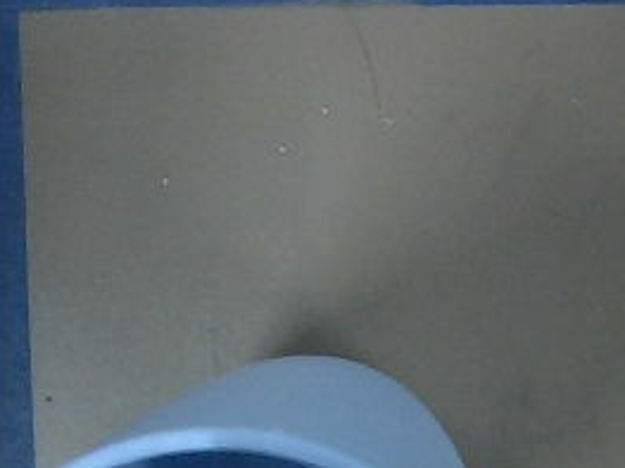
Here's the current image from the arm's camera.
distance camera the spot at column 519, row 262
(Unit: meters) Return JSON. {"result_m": 0.238}
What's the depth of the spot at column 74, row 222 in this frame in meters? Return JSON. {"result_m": 0.251}
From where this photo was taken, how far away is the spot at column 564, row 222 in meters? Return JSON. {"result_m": 0.235}
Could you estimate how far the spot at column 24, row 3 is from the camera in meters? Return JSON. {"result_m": 0.248}
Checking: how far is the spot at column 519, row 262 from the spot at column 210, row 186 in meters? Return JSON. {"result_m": 0.069}
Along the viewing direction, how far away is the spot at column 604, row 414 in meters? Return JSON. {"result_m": 0.238}
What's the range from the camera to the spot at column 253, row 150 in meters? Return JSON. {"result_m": 0.244}
